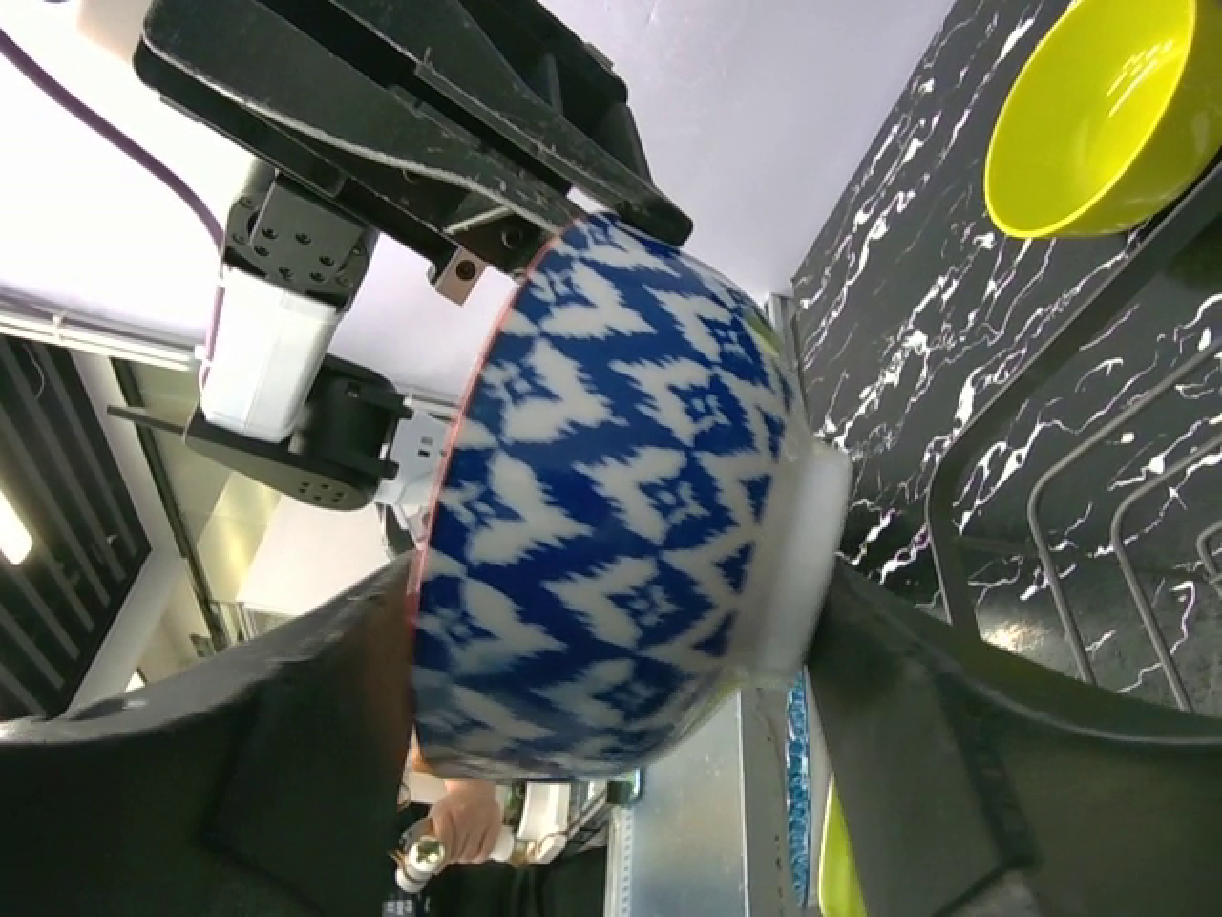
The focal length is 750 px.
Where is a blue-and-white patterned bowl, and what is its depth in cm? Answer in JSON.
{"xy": [583, 577], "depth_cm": 10.7}
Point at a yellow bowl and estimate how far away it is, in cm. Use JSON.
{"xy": [1110, 125], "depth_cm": 35.5}
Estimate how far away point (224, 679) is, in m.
0.082
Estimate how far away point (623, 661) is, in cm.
11.2
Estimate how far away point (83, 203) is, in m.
0.742
